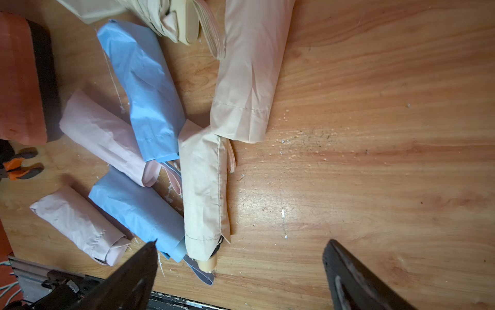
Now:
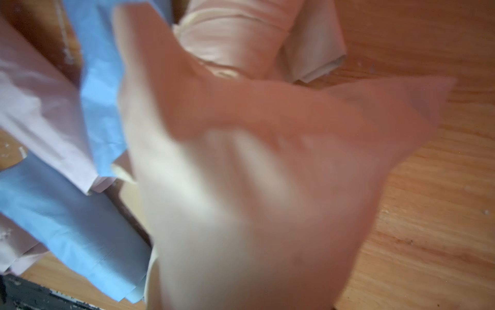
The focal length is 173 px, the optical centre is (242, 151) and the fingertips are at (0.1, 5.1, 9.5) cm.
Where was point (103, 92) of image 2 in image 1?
[140, 112]
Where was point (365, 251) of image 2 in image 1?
[336, 172]
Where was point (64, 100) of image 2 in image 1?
[123, 130]
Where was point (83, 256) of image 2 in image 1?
[144, 224]
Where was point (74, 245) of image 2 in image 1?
[139, 217]
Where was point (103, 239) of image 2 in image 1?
[155, 212]
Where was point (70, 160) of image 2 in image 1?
[130, 161]
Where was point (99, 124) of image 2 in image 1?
[141, 130]
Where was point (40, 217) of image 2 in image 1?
[119, 202]
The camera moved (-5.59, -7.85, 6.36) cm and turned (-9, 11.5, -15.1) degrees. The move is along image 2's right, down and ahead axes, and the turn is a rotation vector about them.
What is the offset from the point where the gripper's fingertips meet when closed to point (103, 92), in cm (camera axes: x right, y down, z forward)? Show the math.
Same point in image 1: (140, 112)
Lens distortion: small
With the camera's turn undone = (140, 112) rotated by (9, -11.5, 15.1) degrees = (99, 36)
Shift in y = 36 - 92 = -56 px
Pixels from centre = 36 - 151 = -115 px
Depth = (focal length · move down - pixels from centre · move ahead) / shift = (173 · (-7.85) - (-115) · 6.36) / (-56) = (-1358.05 - (-731.4)) / (-56) = -626.65 / (-56) = 11.2 cm
Right of the camera ≈ -9.0 cm
Down from the camera ≈ -3.5 cm
From the fingertips = (right, down, depth) - fingertips = (-9.0, -3.5, 11.2) - (0.1, 5.1, 9.5) = (-9.1, -8.6, 1.7) cm
Between the fingers? no
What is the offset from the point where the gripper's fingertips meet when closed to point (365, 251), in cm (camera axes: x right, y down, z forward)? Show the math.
Same point in image 1: (336, 172)
Lens distortion: small
With the camera's turn undone = (336, 172) rotated by (9, -11.5, 15.1) degrees = (290, 162)
Shift in y = 162 - 251 = -89 px
Pixels from centre = 162 - 151 = 11 px
Depth = (focal length · move down - pixels from centre · move ahead) / shift = (173 · (-7.85) - 11 · 6.36) / (-89) = (-1358.05 - 69.96) / (-89) = -1428.01 / (-89) = 16.0 cm
Right of the camera ≈ 11.4 cm
Down from the camera ≈ 8.6 cm
From the fingertips = (right, down, depth) - fingertips = (11.4, 8.6, 16.0) - (0.1, 5.1, 9.5) = (11.3, 3.5, 6.5) cm
Between the fingers? no
